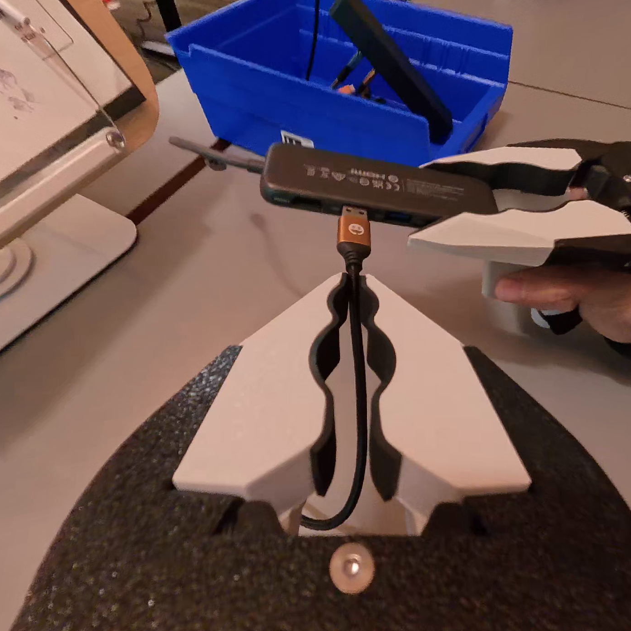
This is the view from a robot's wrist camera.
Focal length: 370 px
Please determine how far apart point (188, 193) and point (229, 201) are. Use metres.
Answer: 0.047 m
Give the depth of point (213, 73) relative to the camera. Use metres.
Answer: 0.371 m
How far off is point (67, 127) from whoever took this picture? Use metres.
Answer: 0.263 m
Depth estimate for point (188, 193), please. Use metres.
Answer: 0.405 m
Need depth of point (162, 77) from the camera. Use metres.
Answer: 2.120 m
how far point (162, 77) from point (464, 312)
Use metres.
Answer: 2.425 m
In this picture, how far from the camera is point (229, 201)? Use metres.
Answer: 0.394 m
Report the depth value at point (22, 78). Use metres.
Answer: 0.249 m
